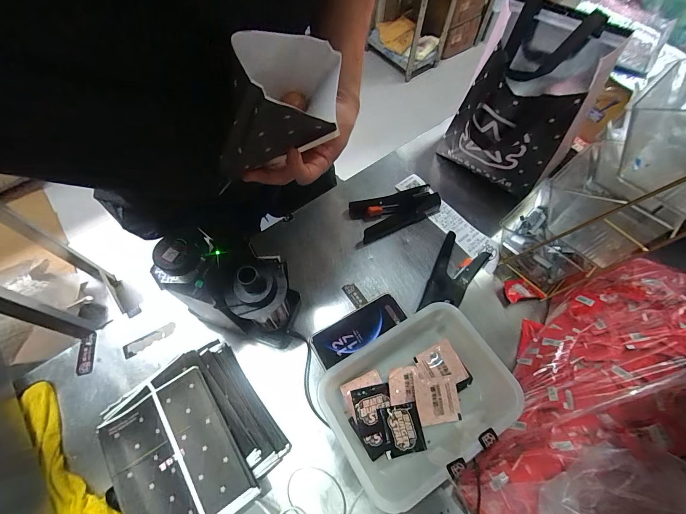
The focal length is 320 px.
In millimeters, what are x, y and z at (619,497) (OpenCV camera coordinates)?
(296, 257, 342)

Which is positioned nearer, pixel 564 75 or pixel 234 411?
pixel 234 411

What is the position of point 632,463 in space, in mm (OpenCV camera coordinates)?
(320, 228, 354)

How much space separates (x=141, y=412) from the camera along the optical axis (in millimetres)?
439

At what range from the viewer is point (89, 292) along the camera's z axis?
1201mm

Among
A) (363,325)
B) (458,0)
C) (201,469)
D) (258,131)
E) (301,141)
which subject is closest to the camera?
(258,131)

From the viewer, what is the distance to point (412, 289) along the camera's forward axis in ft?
1.859

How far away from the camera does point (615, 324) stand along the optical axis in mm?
460

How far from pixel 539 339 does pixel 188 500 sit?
0.536 m

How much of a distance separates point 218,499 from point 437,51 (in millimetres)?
2232

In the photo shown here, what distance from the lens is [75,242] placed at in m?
1.375

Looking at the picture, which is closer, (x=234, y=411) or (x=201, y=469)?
(x=201, y=469)

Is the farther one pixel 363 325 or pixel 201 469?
pixel 363 325

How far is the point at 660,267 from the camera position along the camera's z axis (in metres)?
0.513

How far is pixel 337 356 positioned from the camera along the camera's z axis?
1.632 feet

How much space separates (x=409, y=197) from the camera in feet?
2.072

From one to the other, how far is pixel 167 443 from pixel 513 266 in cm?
60.4

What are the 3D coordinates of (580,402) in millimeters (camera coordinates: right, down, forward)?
(324, 198, 436)

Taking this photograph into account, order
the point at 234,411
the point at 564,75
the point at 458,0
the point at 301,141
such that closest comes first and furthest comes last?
the point at 301,141 < the point at 234,411 < the point at 564,75 < the point at 458,0

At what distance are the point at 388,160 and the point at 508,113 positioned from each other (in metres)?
0.268

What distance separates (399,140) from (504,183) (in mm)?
1910

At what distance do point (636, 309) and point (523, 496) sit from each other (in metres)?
0.306

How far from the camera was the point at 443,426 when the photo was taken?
0.473 metres
